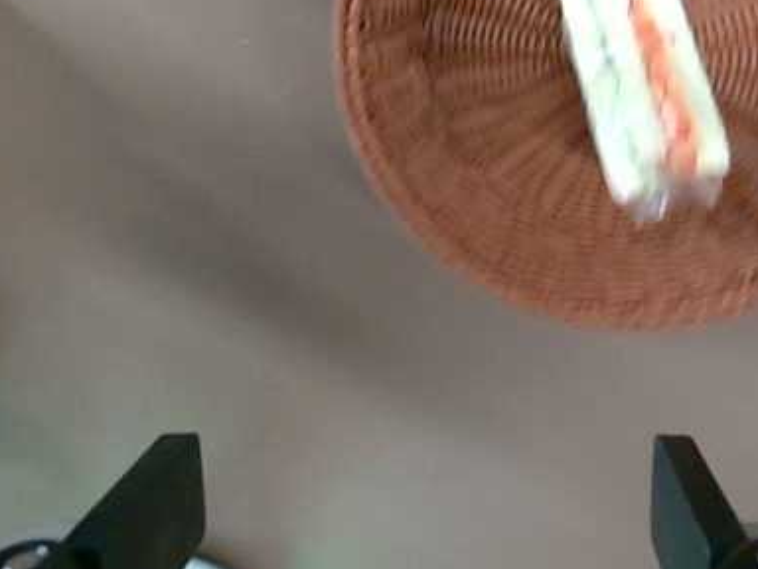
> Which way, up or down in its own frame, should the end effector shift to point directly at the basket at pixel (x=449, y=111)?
up
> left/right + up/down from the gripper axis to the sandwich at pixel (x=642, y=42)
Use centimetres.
7.7 right, 9.1 up
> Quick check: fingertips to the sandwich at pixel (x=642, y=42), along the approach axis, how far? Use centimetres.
17.9
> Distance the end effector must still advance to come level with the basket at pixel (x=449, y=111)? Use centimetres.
28.1
